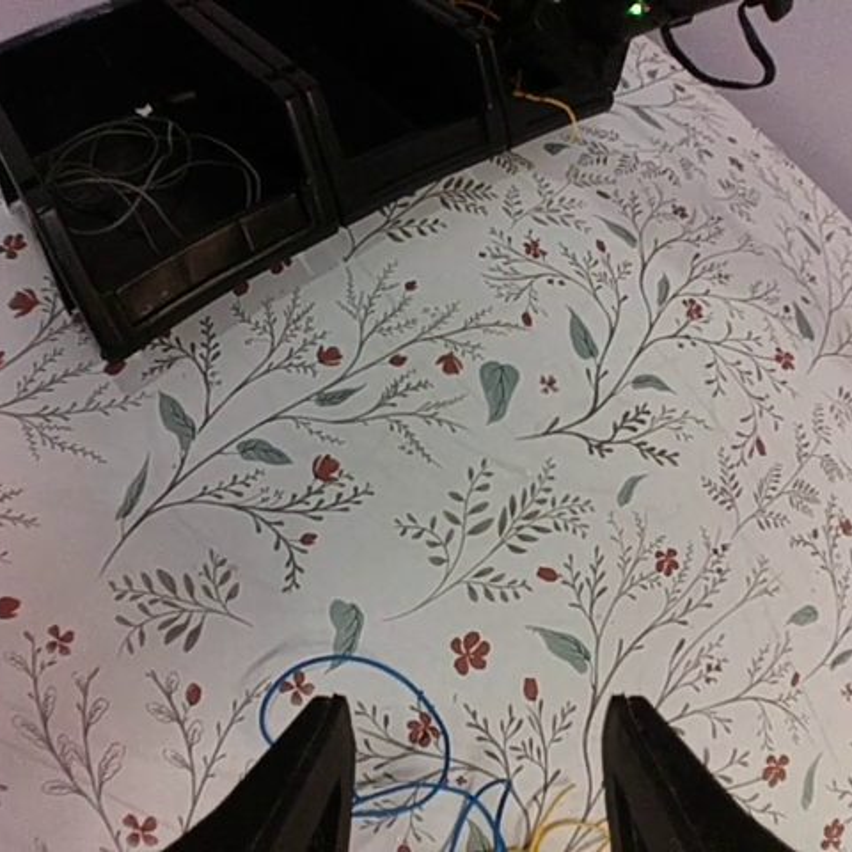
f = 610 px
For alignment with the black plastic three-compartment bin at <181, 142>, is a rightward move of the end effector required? no
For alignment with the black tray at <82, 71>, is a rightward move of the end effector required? no
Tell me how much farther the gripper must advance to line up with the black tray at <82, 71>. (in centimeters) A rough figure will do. 23
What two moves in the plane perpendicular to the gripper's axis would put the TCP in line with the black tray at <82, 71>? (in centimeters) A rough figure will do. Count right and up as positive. (-21, 15)
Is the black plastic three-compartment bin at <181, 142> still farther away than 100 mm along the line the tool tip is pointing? yes
